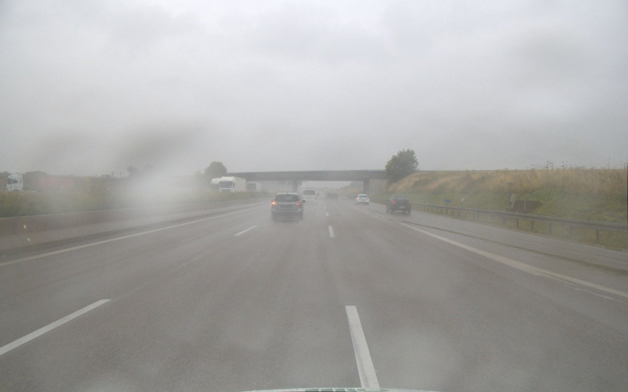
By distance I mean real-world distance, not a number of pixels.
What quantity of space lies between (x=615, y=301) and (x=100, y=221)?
16.8 meters

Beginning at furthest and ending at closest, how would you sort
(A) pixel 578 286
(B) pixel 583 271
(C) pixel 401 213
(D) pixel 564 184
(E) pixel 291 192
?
(C) pixel 401 213
(D) pixel 564 184
(E) pixel 291 192
(B) pixel 583 271
(A) pixel 578 286

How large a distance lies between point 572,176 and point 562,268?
2717 cm

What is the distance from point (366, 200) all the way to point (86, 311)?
2654 inches

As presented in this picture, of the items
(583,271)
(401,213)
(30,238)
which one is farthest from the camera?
(401,213)

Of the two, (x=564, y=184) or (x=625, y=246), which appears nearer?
(x=625, y=246)

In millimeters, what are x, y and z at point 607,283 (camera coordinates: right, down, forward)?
(5172, 1553, 9466)

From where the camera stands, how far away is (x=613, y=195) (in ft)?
91.9

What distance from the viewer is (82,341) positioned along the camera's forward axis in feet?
17.9

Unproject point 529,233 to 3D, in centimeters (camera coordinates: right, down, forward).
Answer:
(916, 168, 2305)

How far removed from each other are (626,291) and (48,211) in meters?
14.9

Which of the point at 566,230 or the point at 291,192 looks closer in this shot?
the point at 566,230

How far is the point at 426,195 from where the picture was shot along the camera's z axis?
7236 centimetres

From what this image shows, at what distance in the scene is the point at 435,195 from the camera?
66317 mm

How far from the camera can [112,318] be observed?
6455mm

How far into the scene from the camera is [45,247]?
14753mm

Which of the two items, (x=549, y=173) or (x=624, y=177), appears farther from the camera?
(x=549, y=173)

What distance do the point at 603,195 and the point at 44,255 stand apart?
27410 millimetres

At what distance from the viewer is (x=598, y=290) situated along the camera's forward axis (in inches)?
337

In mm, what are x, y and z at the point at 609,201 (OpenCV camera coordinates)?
(15165, 439, 27611)

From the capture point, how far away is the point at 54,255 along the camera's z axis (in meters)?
12.9

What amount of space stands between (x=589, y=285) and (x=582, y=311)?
237 cm

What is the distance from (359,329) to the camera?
5.99 m
